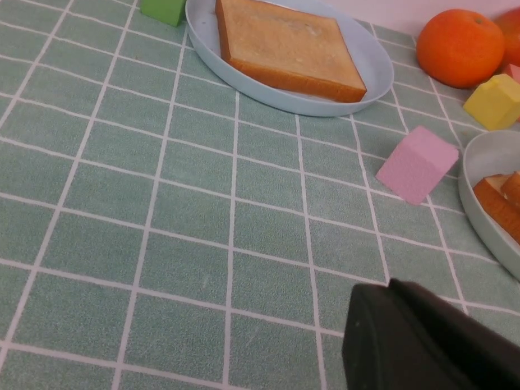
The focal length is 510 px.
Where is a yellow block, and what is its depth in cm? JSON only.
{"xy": [500, 99], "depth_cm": 44.1}
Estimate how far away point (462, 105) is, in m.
0.472
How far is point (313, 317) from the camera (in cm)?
25.7
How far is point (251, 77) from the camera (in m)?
0.387
